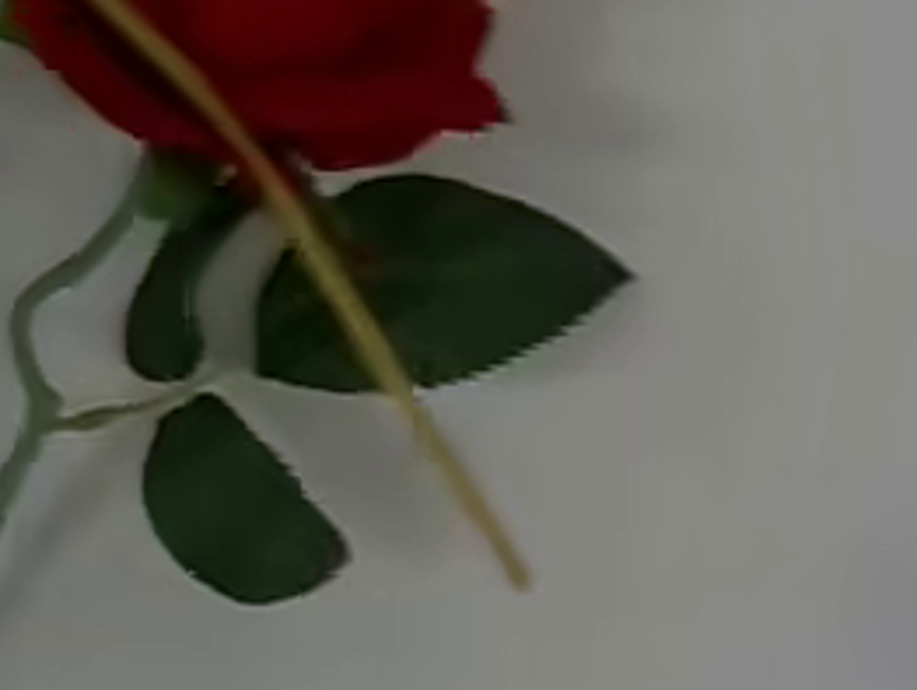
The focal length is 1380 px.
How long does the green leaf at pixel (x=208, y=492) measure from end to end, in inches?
1.6in.
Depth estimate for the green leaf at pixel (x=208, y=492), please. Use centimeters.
25.9cm.
